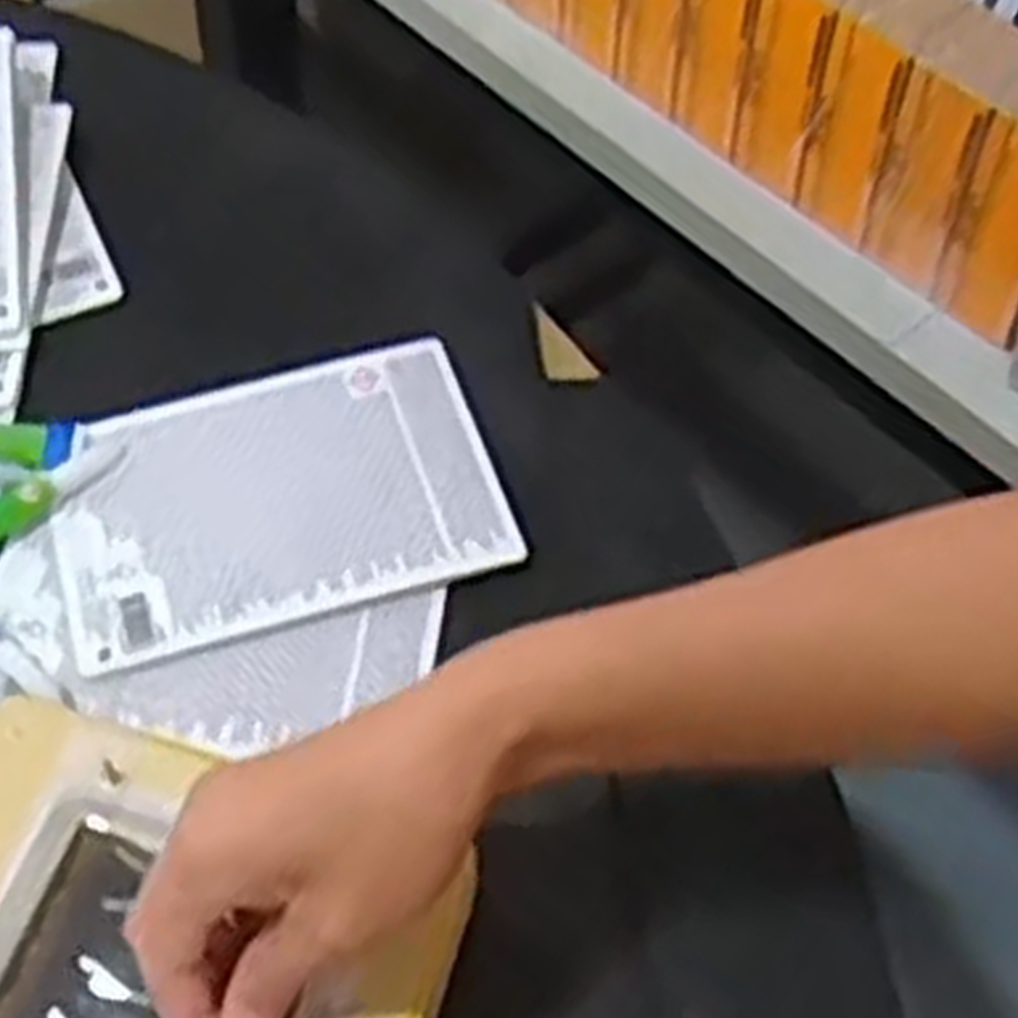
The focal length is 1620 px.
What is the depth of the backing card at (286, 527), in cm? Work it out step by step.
Edges: (56, 569), (489, 453)
Physical size ≈ 17.5 cm
Size in the image = √((489 − 56)² + (569 − 453)²) = 448 px
Distance from the camera = focal length × physical size ÷ size in the image = 1620 × 17.5 ÷ 448 = 63.3 cm
